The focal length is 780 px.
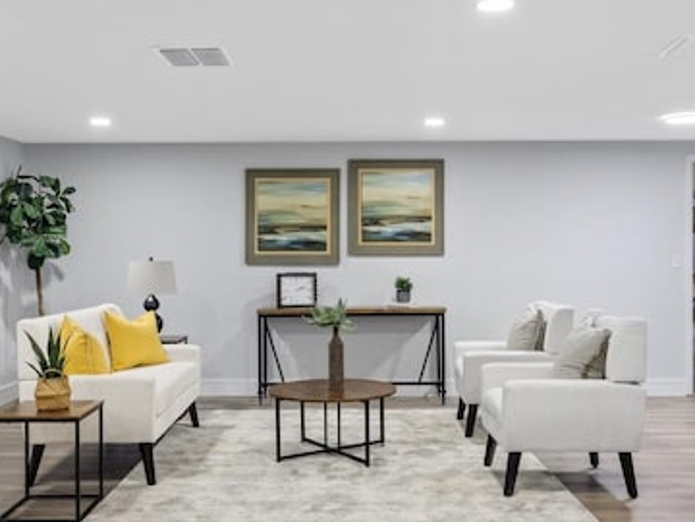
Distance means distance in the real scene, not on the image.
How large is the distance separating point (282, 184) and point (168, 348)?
84.1 inches

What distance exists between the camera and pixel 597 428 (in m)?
4.00

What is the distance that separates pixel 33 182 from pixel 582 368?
16.9ft

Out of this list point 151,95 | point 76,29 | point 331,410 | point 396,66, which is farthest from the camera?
point 331,410

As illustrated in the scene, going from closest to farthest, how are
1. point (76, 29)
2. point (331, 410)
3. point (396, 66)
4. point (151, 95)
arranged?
point (76, 29), point (396, 66), point (151, 95), point (331, 410)

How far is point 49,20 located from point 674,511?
3695 mm

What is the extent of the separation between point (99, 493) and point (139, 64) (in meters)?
2.27

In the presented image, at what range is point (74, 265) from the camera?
713 centimetres

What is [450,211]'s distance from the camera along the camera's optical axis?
7.08 metres

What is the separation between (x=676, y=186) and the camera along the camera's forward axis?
706 centimetres

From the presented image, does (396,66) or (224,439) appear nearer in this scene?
(396,66)

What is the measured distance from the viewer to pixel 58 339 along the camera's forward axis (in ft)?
13.6

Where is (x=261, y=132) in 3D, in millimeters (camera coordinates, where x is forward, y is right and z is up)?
(6494, -718, 1074)

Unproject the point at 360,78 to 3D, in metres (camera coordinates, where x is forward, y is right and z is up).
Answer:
(4.54, 0.07, 1.07)

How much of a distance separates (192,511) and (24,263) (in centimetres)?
406

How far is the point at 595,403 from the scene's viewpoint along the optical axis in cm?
398

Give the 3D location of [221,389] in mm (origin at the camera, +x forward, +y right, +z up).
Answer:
(7069, -1143, -1159)

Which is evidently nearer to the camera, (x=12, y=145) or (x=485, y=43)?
(x=485, y=43)

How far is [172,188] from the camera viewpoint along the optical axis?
23.3 ft

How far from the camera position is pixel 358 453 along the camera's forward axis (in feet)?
15.9

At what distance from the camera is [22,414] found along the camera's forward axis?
3642mm

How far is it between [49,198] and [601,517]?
529cm

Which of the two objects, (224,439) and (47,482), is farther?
(224,439)
